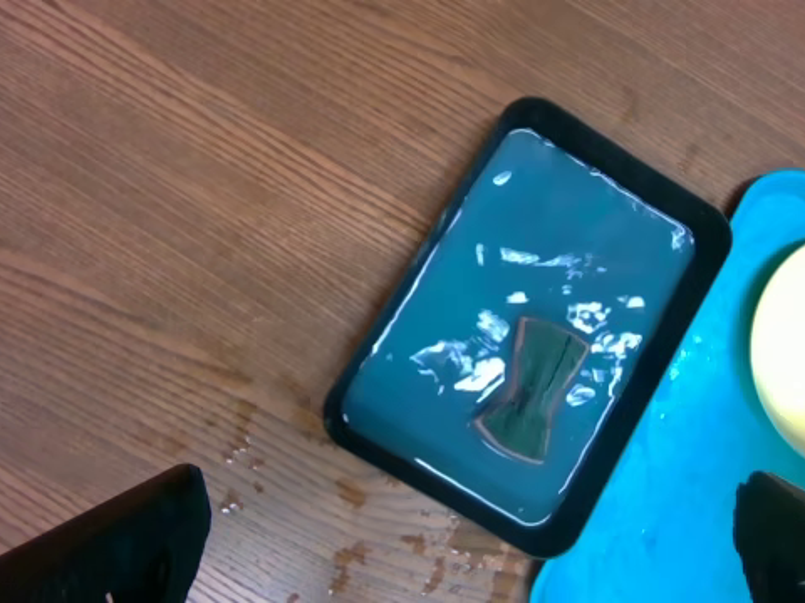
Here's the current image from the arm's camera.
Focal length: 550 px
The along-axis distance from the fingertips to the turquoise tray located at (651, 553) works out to 0.202 meters.
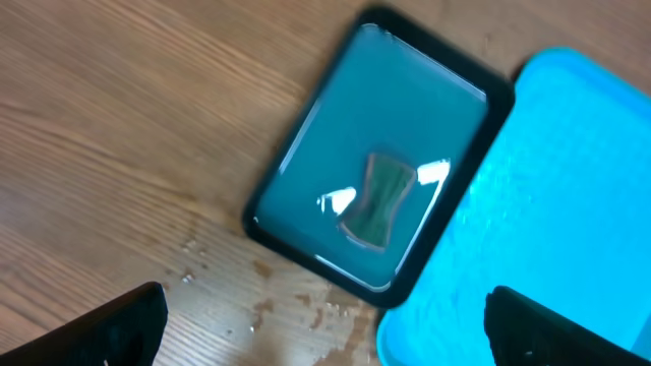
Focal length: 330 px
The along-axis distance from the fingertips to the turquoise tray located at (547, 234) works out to 0.244 meters.
